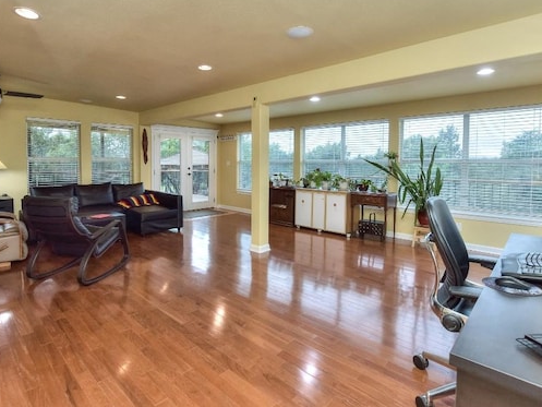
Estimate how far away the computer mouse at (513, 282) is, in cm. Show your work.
Endpoints: (495, 282), (531, 287)
Physical span: about 14.6 cm
Apparent span = sqrt((531 - 495)^2 + (287 - 282)^2) = 36 px
Focal length: about 310 px
Distance from the camera = focal length * physical span / apparent span = 310 * 14.6 / 36 = 125.7 cm
